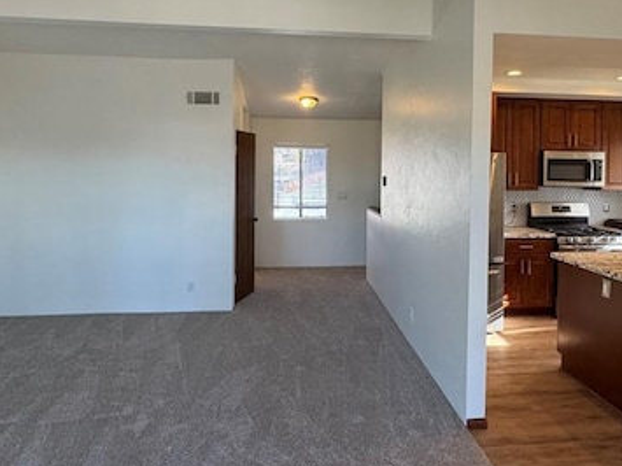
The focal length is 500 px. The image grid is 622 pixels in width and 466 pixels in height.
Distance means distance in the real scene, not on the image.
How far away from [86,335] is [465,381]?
3.42 meters

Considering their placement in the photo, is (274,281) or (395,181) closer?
(395,181)

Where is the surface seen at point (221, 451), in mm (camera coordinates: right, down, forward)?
(-467, 1153, 2869)

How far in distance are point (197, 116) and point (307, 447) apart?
3.54 metres

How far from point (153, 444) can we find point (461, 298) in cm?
192

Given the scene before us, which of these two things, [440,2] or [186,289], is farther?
[186,289]

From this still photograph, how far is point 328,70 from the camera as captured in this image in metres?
5.43

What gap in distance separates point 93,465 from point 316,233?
5.56 meters

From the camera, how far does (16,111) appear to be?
202 inches

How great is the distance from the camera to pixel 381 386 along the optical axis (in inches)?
142

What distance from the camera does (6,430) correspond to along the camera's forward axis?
3.13 meters

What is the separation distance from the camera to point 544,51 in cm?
321

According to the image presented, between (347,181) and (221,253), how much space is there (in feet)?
10.3

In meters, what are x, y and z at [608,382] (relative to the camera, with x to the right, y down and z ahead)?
(1.95, 0.96, 3.24)

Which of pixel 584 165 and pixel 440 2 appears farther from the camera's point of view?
pixel 584 165

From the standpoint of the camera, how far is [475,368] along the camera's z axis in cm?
298

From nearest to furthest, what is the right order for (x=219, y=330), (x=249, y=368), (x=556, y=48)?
(x=556, y=48) → (x=249, y=368) → (x=219, y=330)

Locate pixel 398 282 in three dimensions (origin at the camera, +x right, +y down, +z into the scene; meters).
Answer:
(0.87, 0.46, 4.88)

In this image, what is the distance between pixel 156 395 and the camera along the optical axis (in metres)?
3.56

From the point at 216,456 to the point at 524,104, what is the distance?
4.65 meters

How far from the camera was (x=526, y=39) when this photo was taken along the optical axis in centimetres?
290

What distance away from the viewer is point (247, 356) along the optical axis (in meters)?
4.23

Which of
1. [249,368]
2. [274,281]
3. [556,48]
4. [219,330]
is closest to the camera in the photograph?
[556,48]
